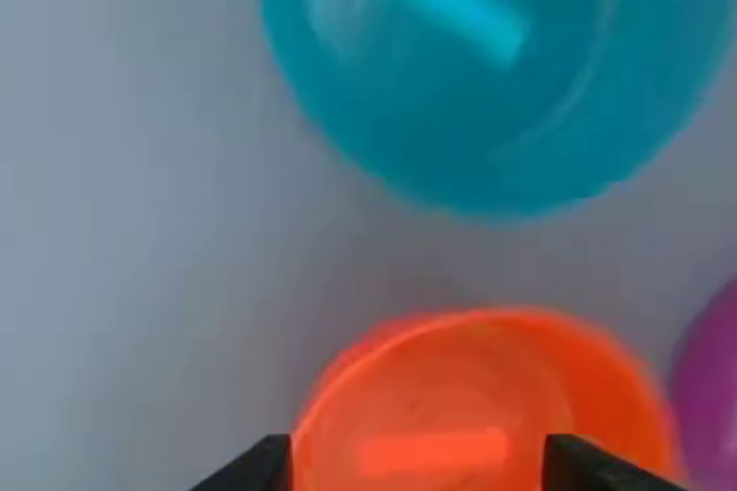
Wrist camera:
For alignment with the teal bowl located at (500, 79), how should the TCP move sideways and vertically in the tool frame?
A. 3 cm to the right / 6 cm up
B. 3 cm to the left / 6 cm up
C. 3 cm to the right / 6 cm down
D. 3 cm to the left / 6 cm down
A
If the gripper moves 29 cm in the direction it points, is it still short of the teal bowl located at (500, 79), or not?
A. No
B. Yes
A
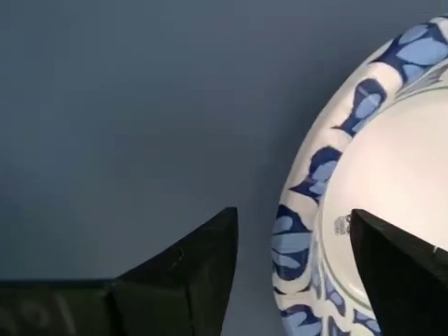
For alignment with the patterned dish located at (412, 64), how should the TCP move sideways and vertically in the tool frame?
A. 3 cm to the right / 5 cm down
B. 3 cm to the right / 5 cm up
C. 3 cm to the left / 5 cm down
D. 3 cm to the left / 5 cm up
B
